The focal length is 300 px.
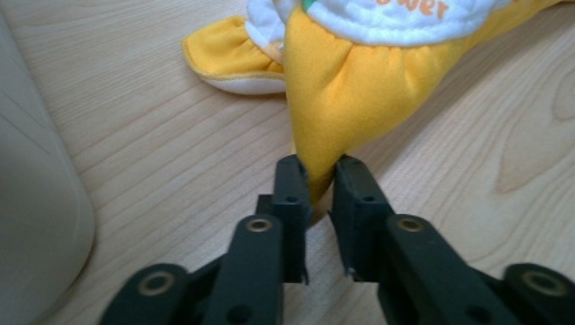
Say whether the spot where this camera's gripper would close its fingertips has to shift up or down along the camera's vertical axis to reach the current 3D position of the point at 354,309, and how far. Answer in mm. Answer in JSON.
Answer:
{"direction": "down", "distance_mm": 44}

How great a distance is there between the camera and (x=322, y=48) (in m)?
0.086

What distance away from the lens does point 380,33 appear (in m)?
0.083

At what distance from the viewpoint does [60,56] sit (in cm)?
15.9

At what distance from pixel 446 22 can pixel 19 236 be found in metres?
0.145

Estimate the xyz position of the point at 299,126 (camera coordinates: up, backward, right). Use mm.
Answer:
(11, -93, 4)

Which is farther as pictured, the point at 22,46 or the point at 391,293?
the point at 22,46

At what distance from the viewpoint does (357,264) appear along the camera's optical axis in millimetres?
80

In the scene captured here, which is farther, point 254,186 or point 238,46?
point 238,46

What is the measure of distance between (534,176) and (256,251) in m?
0.134

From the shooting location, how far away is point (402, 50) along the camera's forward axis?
3.36 inches

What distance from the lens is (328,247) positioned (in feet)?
0.370

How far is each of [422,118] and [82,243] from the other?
151 millimetres

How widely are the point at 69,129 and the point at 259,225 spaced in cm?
11.9

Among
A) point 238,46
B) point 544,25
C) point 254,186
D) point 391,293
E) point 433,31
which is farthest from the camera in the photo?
point 544,25

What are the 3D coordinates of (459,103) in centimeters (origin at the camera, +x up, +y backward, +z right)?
(3.0, -14.7, 8.6)

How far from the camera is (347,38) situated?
8.5cm

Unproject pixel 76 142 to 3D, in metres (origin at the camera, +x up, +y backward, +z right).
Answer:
(0.009, -0.133, -0.096)

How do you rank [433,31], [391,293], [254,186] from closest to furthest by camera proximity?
[391,293] → [433,31] → [254,186]

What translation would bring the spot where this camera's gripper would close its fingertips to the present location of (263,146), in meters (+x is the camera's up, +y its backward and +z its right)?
(0.015, -0.020, -0.020)

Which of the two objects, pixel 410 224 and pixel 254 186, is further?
pixel 254 186

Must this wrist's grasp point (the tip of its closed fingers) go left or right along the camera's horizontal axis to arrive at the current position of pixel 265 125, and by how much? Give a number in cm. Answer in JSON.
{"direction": "left", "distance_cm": 2.0}

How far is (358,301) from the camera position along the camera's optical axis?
104mm

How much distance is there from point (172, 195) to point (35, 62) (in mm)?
115

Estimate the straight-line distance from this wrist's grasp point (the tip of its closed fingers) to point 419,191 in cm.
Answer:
4.8

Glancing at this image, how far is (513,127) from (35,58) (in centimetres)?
24.8

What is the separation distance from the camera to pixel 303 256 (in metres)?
0.078
